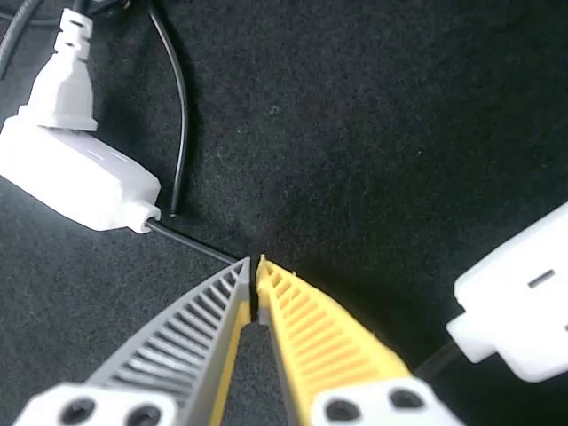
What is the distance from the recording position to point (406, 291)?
12.2 cm

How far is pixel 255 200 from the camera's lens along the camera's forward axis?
13.7 centimetres

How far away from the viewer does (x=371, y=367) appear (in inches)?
3.20

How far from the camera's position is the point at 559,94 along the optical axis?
11.0 cm

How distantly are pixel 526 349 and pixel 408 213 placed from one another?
0.046m

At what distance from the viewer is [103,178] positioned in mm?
128

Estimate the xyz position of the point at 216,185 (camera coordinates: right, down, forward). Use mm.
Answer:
(-21, -8, 142)

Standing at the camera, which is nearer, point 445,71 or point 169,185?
point 445,71

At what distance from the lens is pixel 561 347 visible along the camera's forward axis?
9.3 centimetres

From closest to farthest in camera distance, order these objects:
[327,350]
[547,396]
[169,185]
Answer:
[327,350]
[547,396]
[169,185]

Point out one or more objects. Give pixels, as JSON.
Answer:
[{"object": "thin cable", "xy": [192, 244]}]

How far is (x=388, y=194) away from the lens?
4.88 inches

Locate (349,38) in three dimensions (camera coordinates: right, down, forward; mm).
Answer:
(24, -54, 128)

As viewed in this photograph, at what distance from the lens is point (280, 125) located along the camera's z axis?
0.135 meters

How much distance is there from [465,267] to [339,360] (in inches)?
2.15

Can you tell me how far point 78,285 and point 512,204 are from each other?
0.508 ft

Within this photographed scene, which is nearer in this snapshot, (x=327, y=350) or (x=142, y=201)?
(x=327, y=350)

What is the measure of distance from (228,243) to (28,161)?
0.070m
